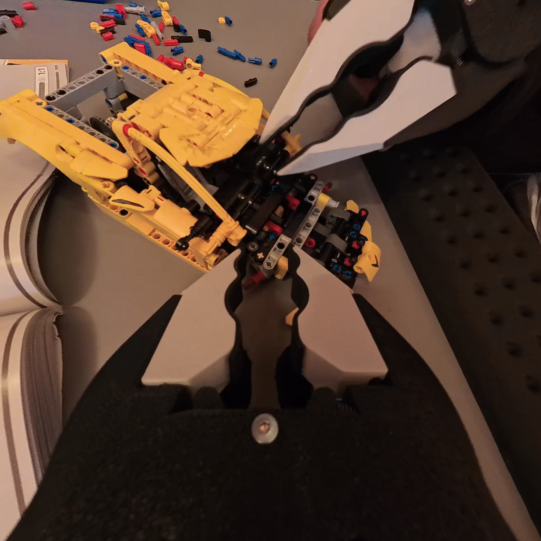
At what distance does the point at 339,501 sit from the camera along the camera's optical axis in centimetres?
4.0

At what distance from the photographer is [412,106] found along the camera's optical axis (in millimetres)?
123

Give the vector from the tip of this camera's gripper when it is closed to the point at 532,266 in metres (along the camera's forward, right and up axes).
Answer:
(0.022, 0.202, -0.012)

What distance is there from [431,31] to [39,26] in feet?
1.22

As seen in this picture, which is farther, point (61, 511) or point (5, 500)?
point (5, 500)

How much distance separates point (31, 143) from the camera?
13.4 cm

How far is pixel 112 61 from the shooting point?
0.17 meters

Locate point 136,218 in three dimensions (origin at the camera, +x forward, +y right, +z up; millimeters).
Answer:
(150, -89, 34)

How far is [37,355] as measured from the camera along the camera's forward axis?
0.371ft

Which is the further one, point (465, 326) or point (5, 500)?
point (465, 326)

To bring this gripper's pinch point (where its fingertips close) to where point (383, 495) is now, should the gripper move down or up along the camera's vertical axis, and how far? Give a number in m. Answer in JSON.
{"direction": "down", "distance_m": 0.055}

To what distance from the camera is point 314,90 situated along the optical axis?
0.12 m

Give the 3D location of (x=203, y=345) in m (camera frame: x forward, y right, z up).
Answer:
(0.073, -0.022, -0.024)

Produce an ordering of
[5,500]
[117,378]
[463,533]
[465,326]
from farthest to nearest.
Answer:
[465,326] > [5,500] > [117,378] > [463,533]

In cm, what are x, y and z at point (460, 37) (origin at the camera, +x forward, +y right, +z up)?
(11.2, 9.3, 11.5)

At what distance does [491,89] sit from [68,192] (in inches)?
10.82

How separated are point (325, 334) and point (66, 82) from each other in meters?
0.32

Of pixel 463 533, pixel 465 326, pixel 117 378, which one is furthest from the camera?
pixel 465 326

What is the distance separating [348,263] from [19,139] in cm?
21.6

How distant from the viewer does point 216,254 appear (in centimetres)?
14.0

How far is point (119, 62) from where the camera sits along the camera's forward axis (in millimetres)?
169

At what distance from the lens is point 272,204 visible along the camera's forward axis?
0.15 metres

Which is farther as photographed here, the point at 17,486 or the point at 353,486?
the point at 17,486

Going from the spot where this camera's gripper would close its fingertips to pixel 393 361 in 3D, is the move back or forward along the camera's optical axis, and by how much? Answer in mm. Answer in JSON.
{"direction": "back", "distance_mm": 84}

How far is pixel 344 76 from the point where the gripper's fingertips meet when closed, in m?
0.11

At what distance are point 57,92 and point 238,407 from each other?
0.23m

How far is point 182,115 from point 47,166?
11.9cm
